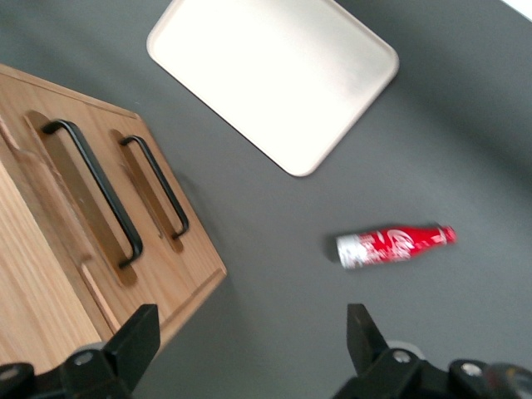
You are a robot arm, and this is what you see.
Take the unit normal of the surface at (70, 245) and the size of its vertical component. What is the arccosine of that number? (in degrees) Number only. 87
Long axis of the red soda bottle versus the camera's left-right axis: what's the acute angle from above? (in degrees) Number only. 11
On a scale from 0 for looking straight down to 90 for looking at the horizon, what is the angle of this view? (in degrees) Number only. 9
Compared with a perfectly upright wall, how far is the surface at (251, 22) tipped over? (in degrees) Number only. 90
